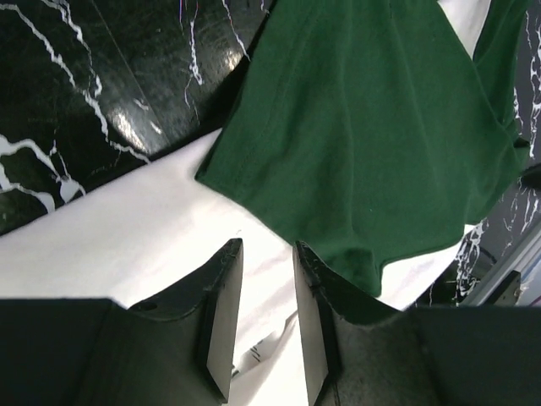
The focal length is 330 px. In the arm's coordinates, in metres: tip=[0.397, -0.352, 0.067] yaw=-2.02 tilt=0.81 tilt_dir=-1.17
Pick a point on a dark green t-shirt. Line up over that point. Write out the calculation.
Dark green t-shirt: at (368, 141)
Going straight down, the gripper lands at: (222, 221)
Gap right in the picture ≈ 0.105 m
Gap up in the picture ≈ 0.041 m
Picture right, in the arm's axes = (cos(yaw), sin(yaw)) = (cos(-2.02), sin(-2.02)) = (-0.434, -0.901)
Picture up, in the arm's axes = (-sin(yaw), cos(yaw)) = (0.901, -0.434)
Move = gap right × picture right + gap up × picture up = 0.105 × (-0.434, -0.901) + 0.041 × (0.901, -0.434) = (-0.009, -0.112) m
Target = tip + move = (0.397, -0.352) + (-0.009, -0.112) = (0.388, -0.464) m
Length of the move = √((-0.009)² + (-0.112)²) = 0.112 m
Lined up to begin with (within 0.02 m)? 0.112 ≥ 0.02, so no
